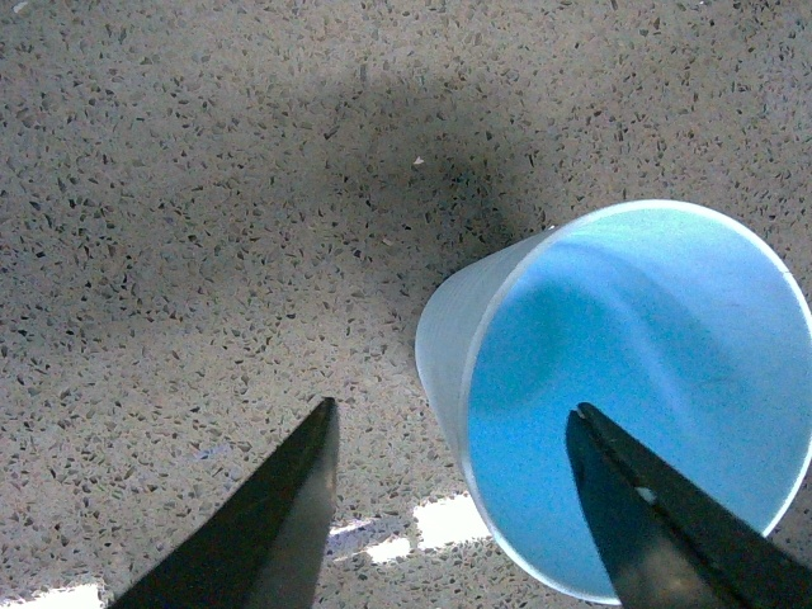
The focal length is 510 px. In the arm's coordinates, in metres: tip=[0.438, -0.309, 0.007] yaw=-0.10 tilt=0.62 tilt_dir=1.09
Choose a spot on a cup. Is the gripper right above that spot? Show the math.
Cup: at (635, 382)
Spot straight below the gripper: (449, 418)
Offset right in the image ~ 0.064 m
Offset up in the image ~ 0.004 m
Image right, in the arm's axes = (cos(yaw), sin(yaw)) = (cos(-0.10), sin(-0.10)) = (0.995, -0.100)
Image up, in the arm's axes = (-sin(yaw), cos(yaw)) = (0.100, 0.995)
Move = offset right * image right + offset up * image up = 0.064 * (0.995, -0.100) + 0.004 * (0.100, 0.995) = (0.064, -0.002) m
New position = tip + move = (0.438, -0.309) + (0.064, -0.002) = (0.502, -0.311) m
Distance to move = sqrt(0.064**2 + (-0.002)**2) = 0.064 m
Lined up (within 0.02 m)? 0.064 >= 0.02, so no
